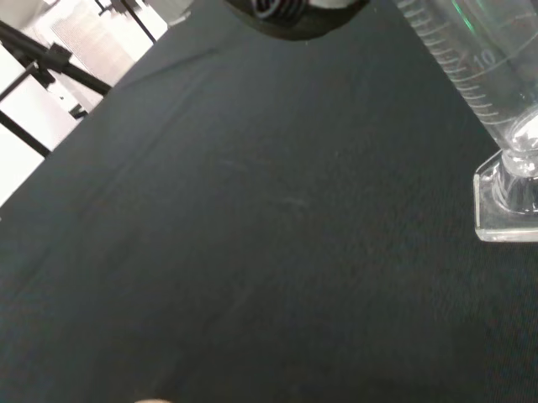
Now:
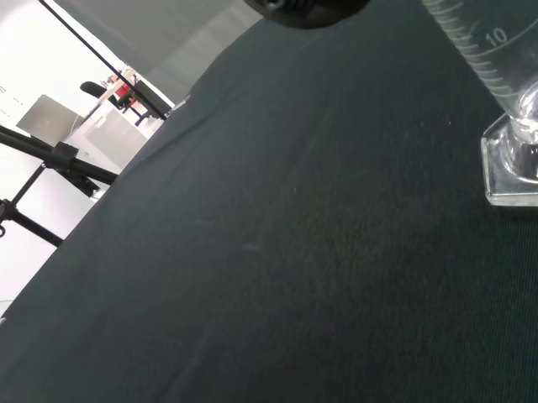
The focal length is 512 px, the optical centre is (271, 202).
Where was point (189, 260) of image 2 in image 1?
[223, 199]
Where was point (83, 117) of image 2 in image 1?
[49, 4]
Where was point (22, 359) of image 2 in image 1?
[34, 262]
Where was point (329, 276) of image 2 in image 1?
[380, 243]
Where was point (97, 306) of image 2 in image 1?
[120, 225]
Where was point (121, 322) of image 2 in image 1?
[153, 246]
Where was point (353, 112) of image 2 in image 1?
[394, 87]
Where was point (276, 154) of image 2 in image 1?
[310, 111]
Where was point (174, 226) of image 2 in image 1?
[198, 160]
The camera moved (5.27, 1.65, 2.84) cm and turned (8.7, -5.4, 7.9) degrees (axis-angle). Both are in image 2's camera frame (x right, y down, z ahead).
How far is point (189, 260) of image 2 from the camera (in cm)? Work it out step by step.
In image 1: (223, 199)
Lens distortion: small
Corrected for the turn = (223, 199) rotated by (-8.7, 5.4, -7.9) degrees = (277, 280)
Parallax in x = 277 − 189 = 88 px
Pixels from centre = 277 − 271 = 6 px
Depth = (focal length × move right − pixels from centre × move ahead) / parallax = (512 × 5.27 − 6 × 2.84) / 88 = (2698.24 − 17.04) / 88 = 2681.2 / 88 = 30.5 cm
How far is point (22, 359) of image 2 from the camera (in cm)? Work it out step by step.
In image 1: (34, 262)
Lens distortion: small
Corrected for the turn = (34, 262) rotated by (-8.7, 5.4, -7.9) degrees = (99, 368)
Parallax in x = 99 − 22 = 77 px
Pixels from centre = 99 − 271 = -172 px
Depth = (focal length × move right − pixels from centre × move ahead) / parallax = (512 × 5.27 − (-172) × 2.84) / 77 = (2698.24 − (-488.48)) / 77 = 3186.72 / 77 = 41.4 cm
